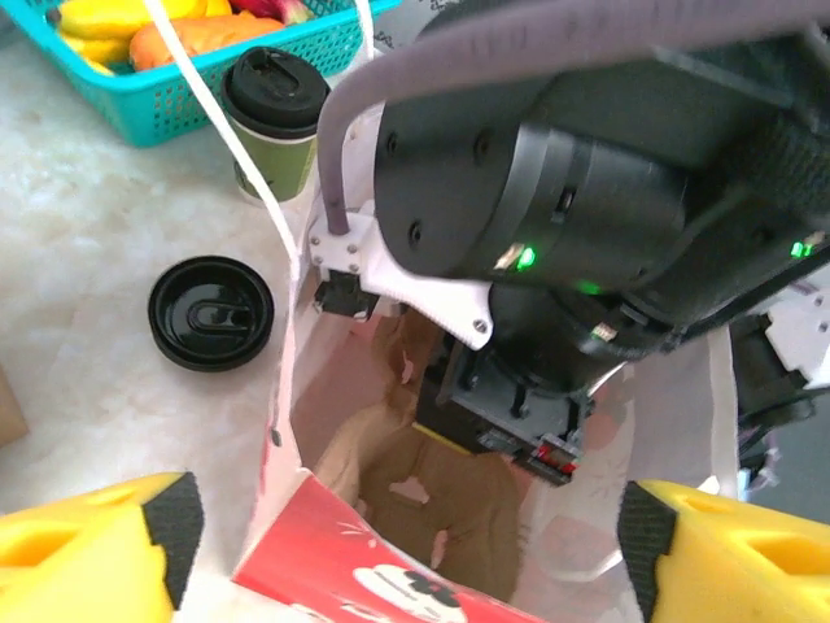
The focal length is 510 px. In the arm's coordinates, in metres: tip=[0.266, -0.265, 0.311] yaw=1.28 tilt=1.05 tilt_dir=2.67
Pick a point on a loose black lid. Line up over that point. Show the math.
Loose black lid: at (210, 312)
Spot straight below the gripper: (273, 597)
Error right in the image ≈ -0.078 m
Error up in the image ≈ 0.191 m
Image right, in the arm's axes = (cos(yaw), sin(yaw)) = (cos(1.28), sin(1.28)) = (0.287, 0.958)
Image up, in the arm's axes = (-sin(yaw), cos(yaw)) = (-0.958, 0.287)
Move = error right × image right + error up × image up = -0.078 × (0.287, 0.958) + 0.191 × (-0.958, 0.287) = (-0.205, -0.020) m
Goal = tip + move = (0.266, -0.265) + (-0.205, -0.020) = (0.061, -0.285) m
Distance to move = √((-0.205)² + (-0.020)²) = 0.206 m
Lined up to begin with (within 0.02 m)? 0.206 ≥ 0.02, so no
